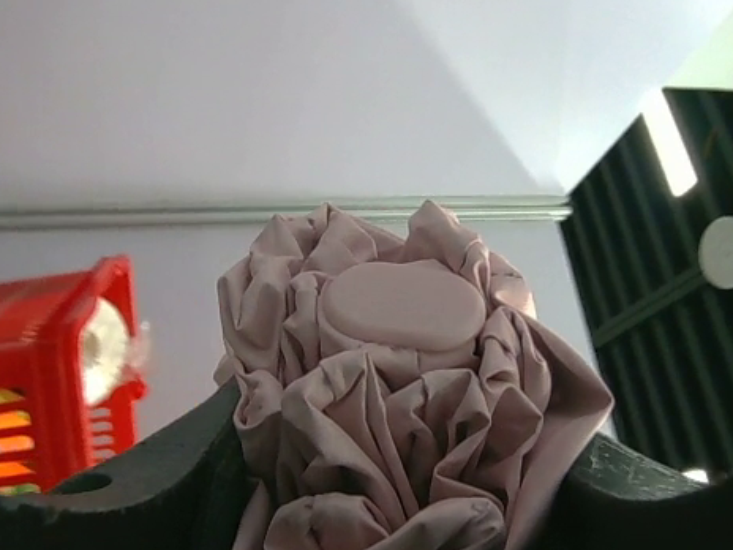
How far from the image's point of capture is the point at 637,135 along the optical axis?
245.8cm

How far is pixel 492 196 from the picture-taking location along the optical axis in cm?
102.3

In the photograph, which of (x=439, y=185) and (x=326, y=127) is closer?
(x=326, y=127)

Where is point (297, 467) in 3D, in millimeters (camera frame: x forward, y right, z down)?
(81, -9, 25)

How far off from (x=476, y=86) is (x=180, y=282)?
1.571 ft

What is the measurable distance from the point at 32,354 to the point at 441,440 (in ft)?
1.082

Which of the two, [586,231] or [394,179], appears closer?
[394,179]

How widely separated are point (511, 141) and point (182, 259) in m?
0.500

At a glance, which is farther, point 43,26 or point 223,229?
point 223,229

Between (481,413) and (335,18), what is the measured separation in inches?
24.80

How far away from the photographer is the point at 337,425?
0.310ft

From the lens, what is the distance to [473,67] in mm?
745

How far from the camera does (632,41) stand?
74.8 cm

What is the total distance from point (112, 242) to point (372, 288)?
33.81 inches

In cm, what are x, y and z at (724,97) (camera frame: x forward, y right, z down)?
(206.0, 122.3, -60.8)

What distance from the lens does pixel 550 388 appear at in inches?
3.78

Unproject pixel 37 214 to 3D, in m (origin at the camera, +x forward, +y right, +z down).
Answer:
(0.859, -0.445, -0.082)

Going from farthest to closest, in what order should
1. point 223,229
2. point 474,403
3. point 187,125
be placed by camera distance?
1. point 223,229
2. point 187,125
3. point 474,403

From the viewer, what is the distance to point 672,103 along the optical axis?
228.8 centimetres

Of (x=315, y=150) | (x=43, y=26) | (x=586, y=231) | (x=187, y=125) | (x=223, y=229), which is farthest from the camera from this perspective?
(x=586, y=231)

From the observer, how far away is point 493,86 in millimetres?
783

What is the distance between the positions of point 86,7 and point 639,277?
7.662 ft

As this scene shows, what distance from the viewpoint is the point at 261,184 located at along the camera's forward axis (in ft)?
2.921
